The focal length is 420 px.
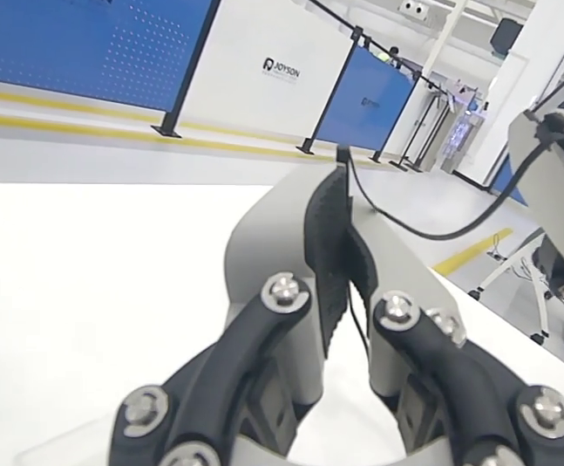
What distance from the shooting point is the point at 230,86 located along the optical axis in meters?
2.736

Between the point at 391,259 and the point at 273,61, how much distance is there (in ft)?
9.691

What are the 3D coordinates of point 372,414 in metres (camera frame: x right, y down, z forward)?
(0.073, 0.147, 0.339)

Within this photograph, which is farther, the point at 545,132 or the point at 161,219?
the point at 161,219

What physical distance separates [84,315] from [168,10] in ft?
7.237

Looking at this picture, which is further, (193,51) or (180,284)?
(193,51)

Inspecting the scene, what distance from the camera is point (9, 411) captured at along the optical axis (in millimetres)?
240

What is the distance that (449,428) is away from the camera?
0.068m

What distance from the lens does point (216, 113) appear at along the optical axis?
279.8 cm

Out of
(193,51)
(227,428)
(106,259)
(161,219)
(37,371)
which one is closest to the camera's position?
(227,428)

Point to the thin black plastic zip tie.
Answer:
(437, 237)

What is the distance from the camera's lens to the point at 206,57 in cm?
248.2

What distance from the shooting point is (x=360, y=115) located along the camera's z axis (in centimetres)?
383.4

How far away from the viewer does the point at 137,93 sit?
2.314 meters

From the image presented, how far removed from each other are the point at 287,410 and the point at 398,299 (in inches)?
1.44

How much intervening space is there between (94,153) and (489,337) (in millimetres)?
2044

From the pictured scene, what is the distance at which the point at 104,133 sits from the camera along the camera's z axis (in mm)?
2312

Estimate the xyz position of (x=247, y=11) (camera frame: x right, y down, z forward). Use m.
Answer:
(-0.217, -1.335, 2.453)
